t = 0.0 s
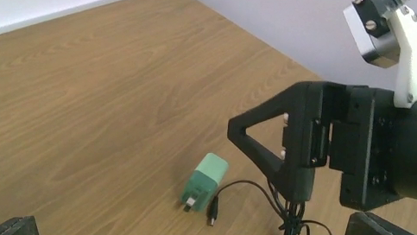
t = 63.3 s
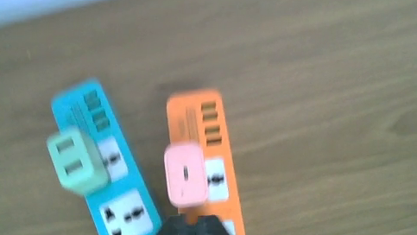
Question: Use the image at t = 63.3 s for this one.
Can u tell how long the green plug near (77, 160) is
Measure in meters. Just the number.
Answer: 0.052

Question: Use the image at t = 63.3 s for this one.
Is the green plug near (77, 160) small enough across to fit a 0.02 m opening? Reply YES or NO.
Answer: NO

